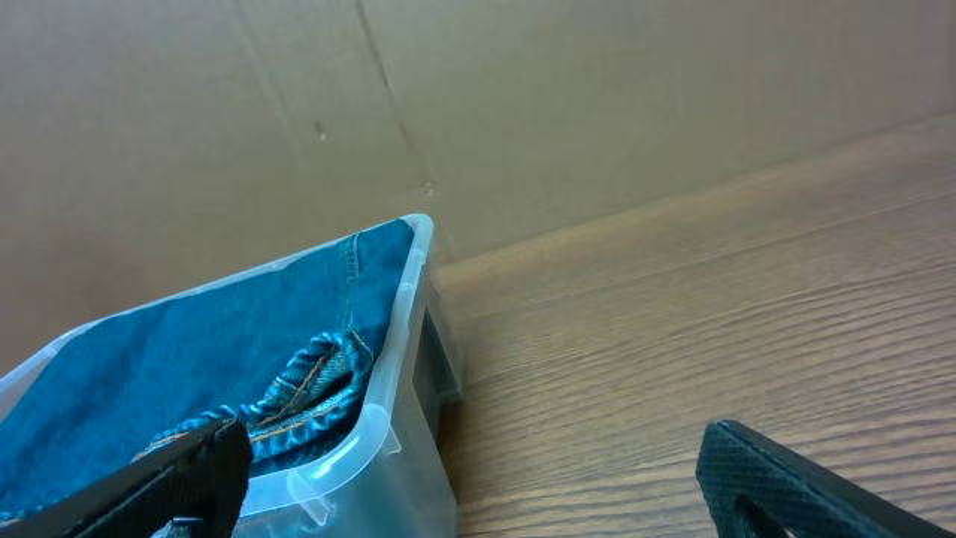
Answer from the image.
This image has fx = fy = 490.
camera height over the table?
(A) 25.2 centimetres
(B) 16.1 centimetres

A

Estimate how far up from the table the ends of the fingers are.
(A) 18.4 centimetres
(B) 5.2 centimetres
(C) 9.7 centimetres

A

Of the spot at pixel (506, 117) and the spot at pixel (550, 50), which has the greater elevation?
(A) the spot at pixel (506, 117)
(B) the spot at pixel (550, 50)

B

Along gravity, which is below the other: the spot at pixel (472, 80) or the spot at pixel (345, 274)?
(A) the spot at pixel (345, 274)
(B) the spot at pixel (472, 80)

A

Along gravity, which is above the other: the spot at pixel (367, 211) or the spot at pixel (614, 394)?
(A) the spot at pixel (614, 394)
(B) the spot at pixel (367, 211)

B

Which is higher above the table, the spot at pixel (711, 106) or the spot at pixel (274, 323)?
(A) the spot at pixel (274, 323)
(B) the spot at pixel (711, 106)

A

